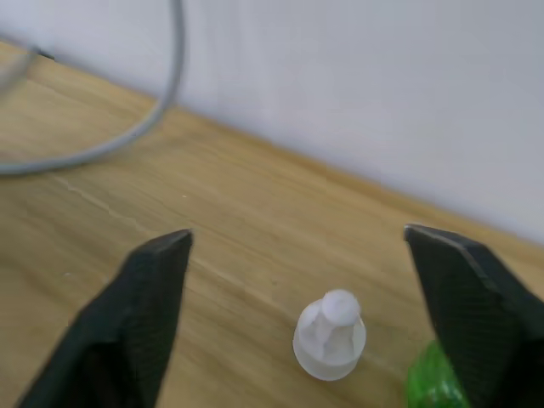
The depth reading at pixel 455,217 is 197 mm.
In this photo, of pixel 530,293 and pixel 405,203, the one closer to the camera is pixel 530,293.
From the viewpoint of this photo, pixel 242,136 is 243 mm away.
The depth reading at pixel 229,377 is 129 mm.
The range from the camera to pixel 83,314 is 62 mm.
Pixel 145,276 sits 69 mm from the camera.
